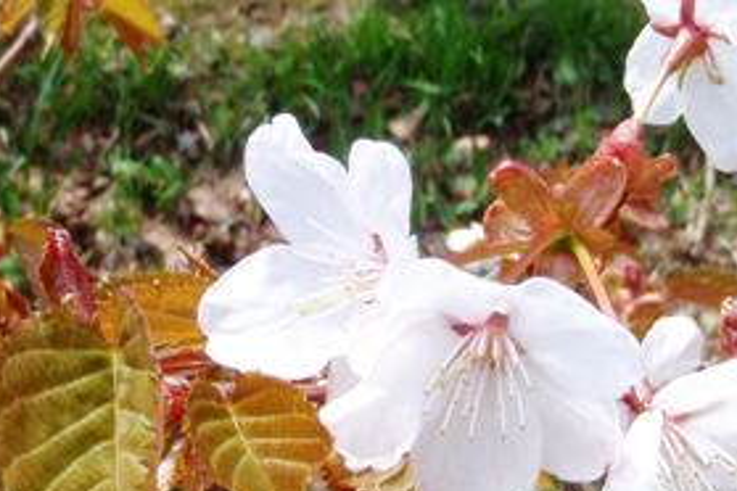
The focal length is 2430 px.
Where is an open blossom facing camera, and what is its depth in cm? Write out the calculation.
Pixel: (482, 389)
Edge pixels: (331, 392), (637, 381)
Apparent size = sqrt((637 - 331)**2 + (392 - 381)**2) = 306 px
Actual size ~ 3.3 cm
Distance from the camera = focal length * actual size / apparent size = 2430 * 3.3 / 306 = 26.2 cm
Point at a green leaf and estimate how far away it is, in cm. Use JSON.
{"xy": [262, 452], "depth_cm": 25.3}
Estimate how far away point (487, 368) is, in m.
0.273
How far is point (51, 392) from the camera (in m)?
0.241
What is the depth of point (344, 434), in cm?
25.0
